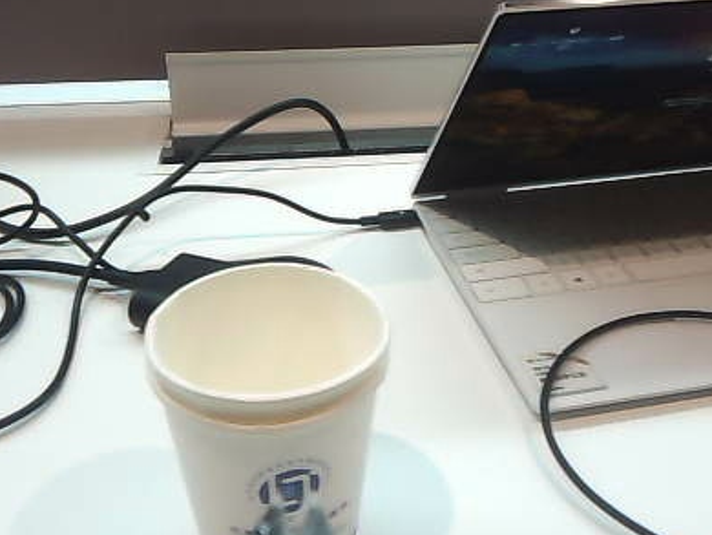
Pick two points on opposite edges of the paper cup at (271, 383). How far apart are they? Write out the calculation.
Real span ≈ 8.1 cm
Opposite edges: (256, 263), (288, 509)
Apparent span = √((288 − 256)² + (509 − 263)²) = 248 px
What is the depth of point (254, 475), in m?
0.236
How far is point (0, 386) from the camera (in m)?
0.375
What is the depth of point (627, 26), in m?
0.371
